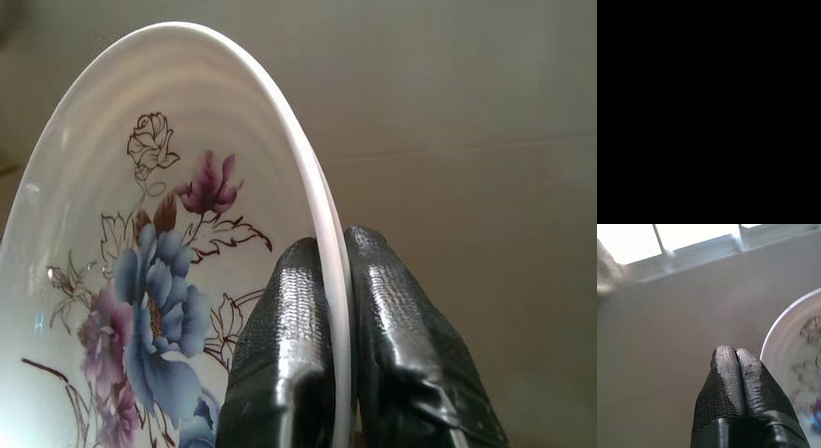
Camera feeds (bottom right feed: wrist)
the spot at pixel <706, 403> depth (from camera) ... 6.3 cm.
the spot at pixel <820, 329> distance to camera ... 20.2 cm.
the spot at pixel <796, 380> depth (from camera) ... 20.4 cm.
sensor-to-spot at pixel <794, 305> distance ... 19.6 cm.
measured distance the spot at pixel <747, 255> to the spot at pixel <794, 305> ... 19.7 cm.
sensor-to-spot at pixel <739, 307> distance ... 38.1 cm.
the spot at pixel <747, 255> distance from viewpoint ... 35.1 cm.
